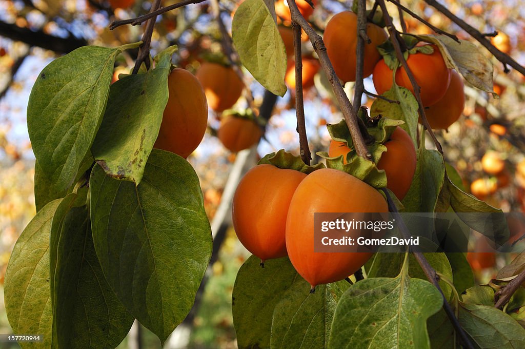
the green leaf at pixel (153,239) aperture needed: 0.072 metres.
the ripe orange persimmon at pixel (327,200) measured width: 0.069 metres.
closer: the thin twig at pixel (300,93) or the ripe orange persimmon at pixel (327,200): The ripe orange persimmon.
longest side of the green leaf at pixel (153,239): 0.118 metres.
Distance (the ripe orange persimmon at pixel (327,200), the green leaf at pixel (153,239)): 0.118 metres.
